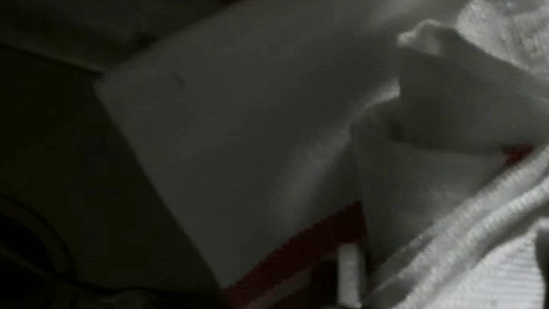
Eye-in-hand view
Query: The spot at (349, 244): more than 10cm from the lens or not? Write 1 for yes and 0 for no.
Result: 1
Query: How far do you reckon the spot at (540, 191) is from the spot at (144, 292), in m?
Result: They're about 0.296m apart.
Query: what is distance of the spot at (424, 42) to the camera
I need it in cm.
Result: Approximately 15.2cm.
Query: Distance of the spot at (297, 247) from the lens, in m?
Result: It's 0.177m away.
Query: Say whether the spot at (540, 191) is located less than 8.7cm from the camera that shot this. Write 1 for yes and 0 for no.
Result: 0
